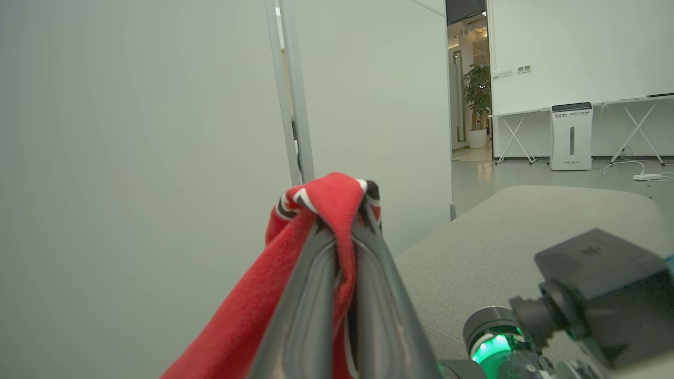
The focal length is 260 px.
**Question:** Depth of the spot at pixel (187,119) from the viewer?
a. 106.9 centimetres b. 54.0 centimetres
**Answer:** b

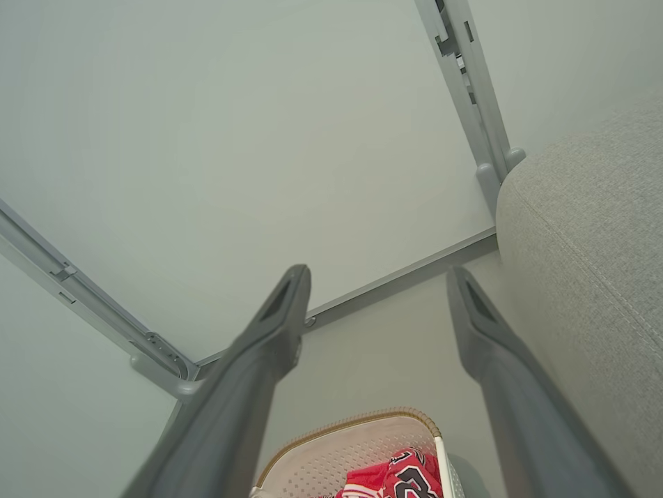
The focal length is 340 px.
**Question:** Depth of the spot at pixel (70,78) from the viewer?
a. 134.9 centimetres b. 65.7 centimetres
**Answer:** b

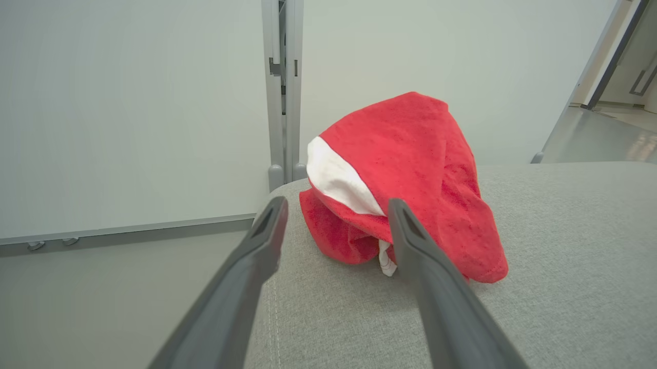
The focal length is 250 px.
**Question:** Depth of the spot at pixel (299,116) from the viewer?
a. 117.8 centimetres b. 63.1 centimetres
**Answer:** b

